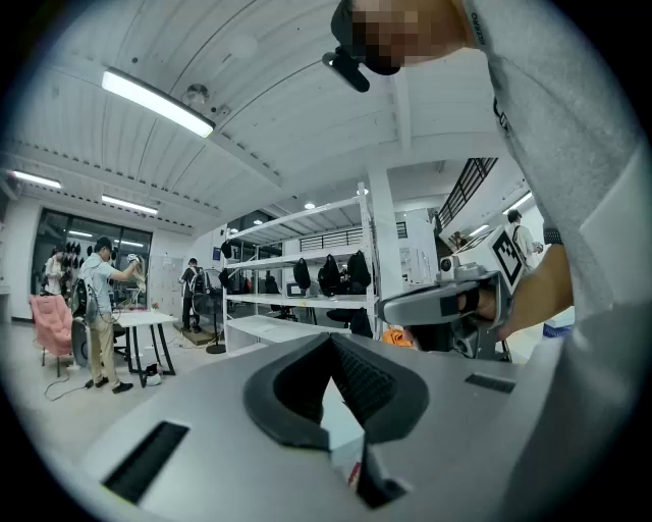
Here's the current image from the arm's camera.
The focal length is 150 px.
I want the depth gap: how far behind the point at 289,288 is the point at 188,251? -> 2.12 metres
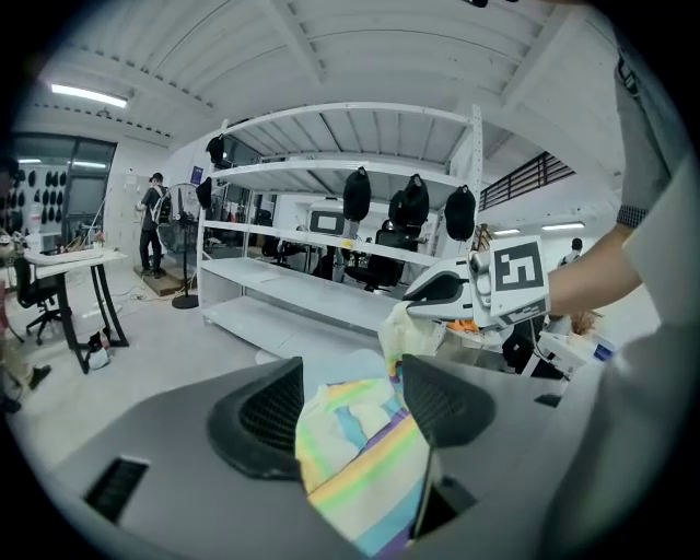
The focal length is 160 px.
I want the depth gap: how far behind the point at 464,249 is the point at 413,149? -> 0.34 metres
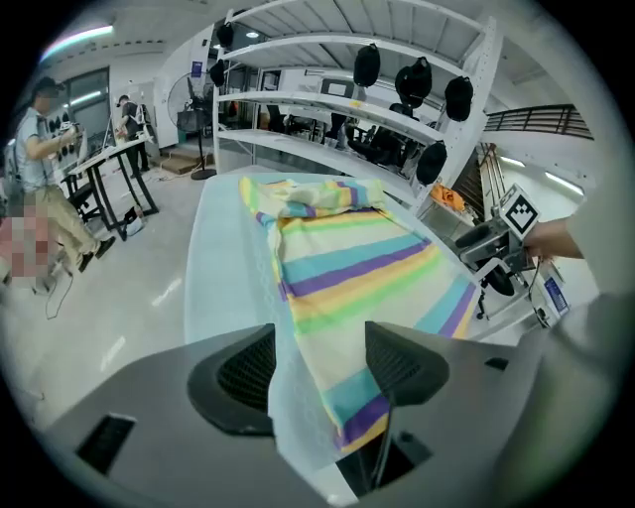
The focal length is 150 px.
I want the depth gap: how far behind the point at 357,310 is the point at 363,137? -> 1.43 metres
